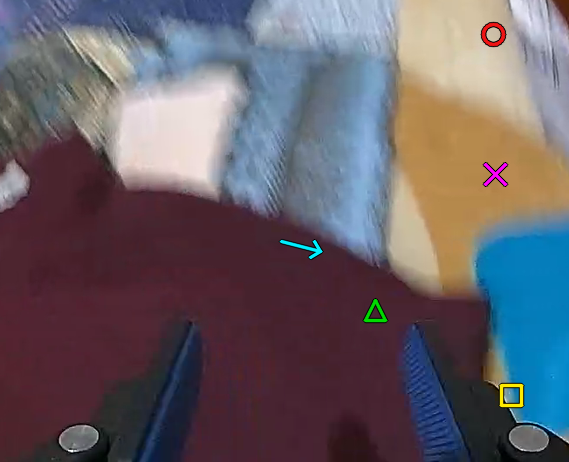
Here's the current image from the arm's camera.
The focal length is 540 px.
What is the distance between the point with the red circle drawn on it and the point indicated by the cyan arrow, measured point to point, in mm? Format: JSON {"estimate_mm": 312}
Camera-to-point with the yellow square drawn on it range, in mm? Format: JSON {"estimate_mm": 209}
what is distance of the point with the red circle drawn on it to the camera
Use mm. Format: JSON {"estimate_mm": 433}
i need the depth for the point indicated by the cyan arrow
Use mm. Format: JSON {"estimate_mm": 247}
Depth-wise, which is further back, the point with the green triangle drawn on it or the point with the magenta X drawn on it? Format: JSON {"estimate": "point with the magenta X drawn on it"}
